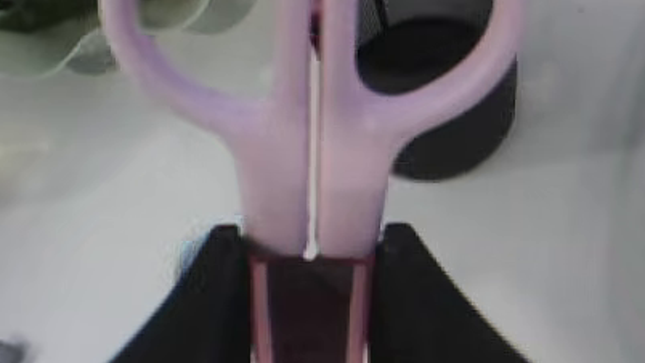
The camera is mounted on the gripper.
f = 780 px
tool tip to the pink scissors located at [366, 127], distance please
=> 1.0 inches.
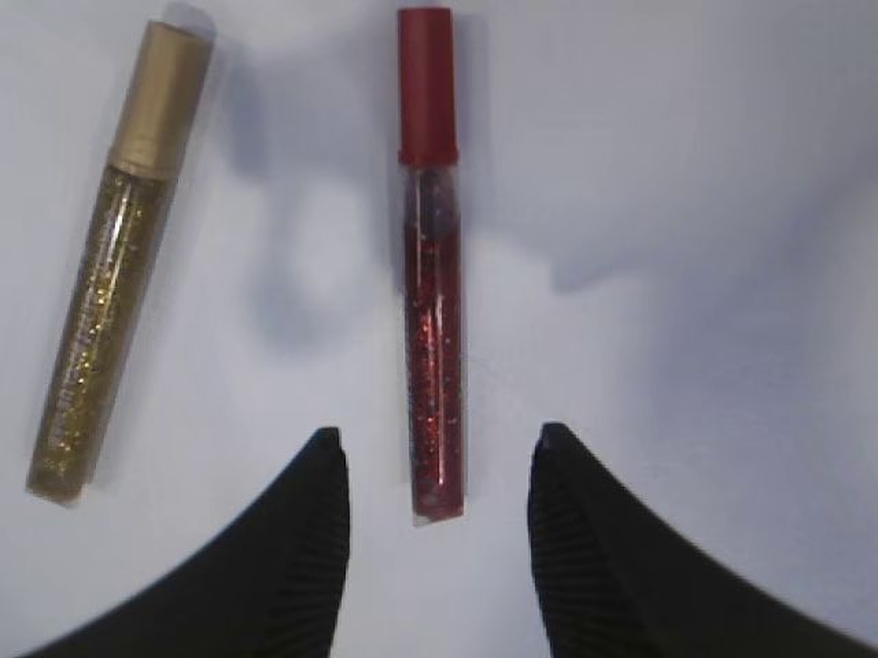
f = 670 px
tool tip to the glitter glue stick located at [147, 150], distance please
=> 3.7 inches.
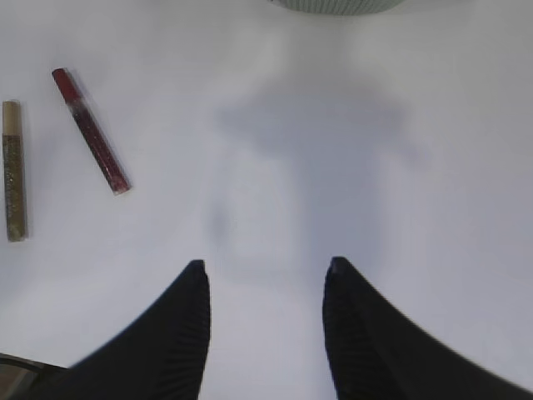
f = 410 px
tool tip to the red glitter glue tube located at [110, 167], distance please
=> 11.6 inches.
